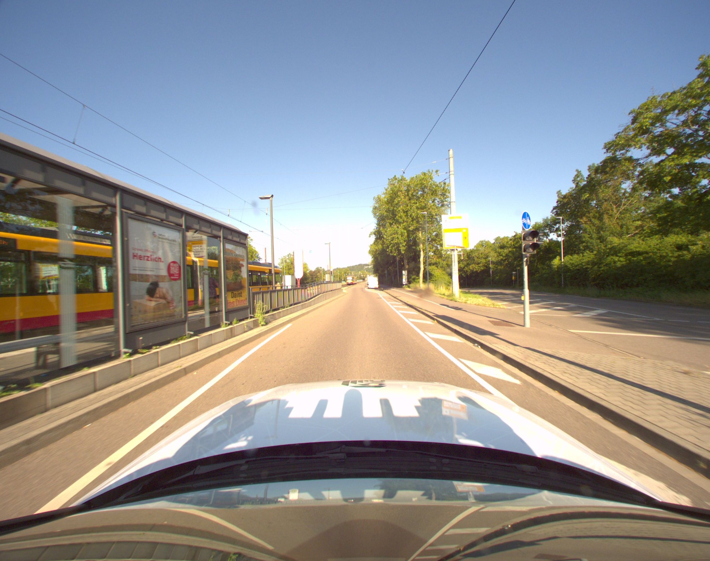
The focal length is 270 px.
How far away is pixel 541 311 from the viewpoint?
12.8 metres

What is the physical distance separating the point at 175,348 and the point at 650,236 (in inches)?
1464

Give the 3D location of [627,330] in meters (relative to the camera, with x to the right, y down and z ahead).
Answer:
(7.87, 1.50, 7.83)

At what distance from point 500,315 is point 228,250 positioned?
1093 cm

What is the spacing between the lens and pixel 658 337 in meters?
6.82

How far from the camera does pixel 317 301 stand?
17409 mm

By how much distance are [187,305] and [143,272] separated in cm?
115

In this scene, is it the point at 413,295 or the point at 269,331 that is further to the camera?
the point at 413,295

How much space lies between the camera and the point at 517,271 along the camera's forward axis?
58.6m

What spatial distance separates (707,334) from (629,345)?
325 centimetres

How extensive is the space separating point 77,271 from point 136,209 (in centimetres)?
138

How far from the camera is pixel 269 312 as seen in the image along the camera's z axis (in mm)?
9655

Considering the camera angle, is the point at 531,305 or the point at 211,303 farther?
the point at 531,305

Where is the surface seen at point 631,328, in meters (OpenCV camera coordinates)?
(8.28, 1.49, 8.10)

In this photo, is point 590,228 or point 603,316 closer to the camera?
point 603,316

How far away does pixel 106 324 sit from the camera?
10.5 metres

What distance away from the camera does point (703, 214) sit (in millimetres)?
13154

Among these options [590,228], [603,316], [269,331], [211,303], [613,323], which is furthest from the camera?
[590,228]

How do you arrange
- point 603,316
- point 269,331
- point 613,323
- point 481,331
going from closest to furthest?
point 481,331 → point 269,331 → point 613,323 → point 603,316

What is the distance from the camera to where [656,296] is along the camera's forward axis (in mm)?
15776

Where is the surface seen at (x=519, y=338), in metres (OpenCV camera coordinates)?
(3.97, 1.45, 6.61)

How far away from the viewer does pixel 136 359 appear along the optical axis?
404 cm

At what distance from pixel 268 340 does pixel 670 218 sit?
67.2 ft
